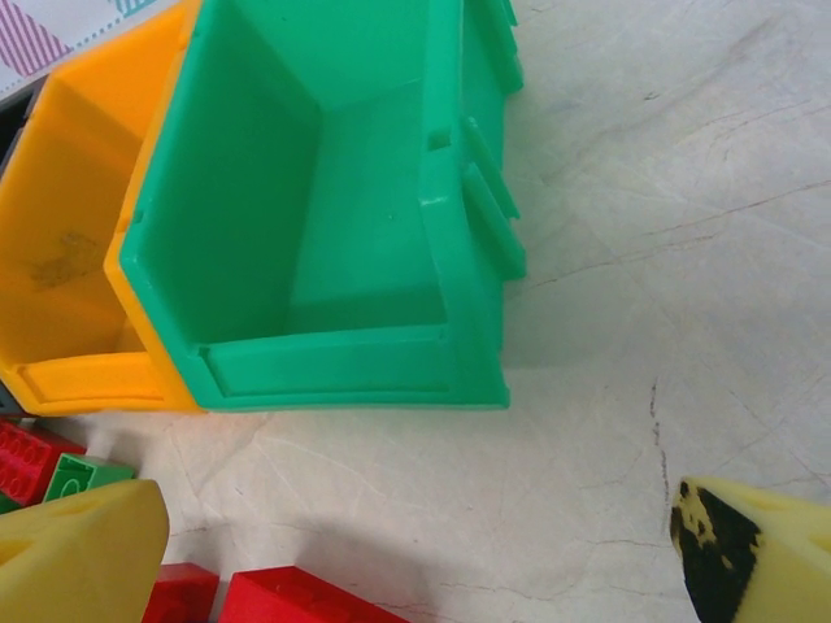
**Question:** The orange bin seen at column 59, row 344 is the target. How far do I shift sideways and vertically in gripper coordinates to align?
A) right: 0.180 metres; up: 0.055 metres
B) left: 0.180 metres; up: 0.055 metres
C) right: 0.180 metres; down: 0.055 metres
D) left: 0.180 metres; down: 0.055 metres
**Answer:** D)

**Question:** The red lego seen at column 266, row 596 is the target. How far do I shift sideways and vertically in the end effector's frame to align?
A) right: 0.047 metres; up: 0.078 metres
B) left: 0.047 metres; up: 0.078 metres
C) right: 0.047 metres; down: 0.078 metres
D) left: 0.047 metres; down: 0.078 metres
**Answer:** D)

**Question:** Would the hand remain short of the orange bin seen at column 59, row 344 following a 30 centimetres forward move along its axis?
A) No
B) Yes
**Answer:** A)

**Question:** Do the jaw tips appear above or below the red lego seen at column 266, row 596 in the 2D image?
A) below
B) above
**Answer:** B)

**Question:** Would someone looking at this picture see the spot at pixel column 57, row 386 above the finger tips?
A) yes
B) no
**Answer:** A)

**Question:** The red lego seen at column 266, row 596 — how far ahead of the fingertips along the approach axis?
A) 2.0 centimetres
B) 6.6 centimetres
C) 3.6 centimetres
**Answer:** C)

